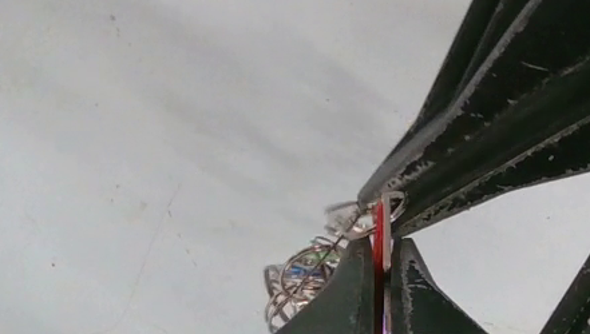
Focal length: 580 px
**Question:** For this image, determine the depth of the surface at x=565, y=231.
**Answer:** 0.41m

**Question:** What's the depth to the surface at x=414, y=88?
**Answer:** 0.44m

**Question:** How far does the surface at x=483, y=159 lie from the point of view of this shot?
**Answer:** 0.13m

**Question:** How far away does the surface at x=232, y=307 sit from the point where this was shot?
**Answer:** 0.49m

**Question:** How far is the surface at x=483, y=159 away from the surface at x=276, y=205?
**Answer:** 0.35m

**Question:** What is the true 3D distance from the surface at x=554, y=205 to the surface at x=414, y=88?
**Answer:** 0.14m

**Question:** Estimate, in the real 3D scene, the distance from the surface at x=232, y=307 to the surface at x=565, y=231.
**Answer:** 0.28m

